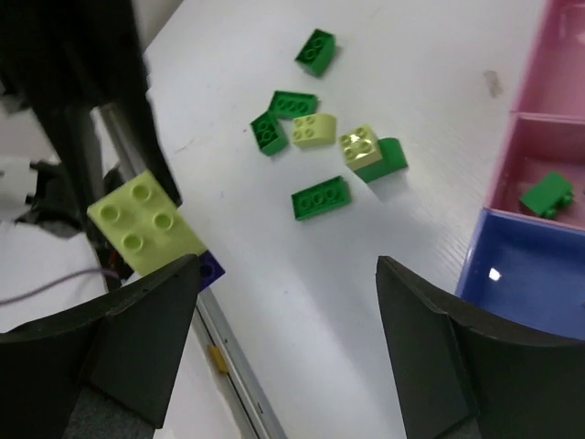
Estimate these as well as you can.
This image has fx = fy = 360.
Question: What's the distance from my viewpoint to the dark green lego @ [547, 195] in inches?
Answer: 10.6 inches.

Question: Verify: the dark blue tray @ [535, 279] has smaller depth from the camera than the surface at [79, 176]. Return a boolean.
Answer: False

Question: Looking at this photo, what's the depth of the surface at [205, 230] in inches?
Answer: 19.1 inches.

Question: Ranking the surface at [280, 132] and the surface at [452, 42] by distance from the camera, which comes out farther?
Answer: The surface at [280, 132].

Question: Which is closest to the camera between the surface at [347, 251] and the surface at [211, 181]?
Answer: The surface at [347, 251].

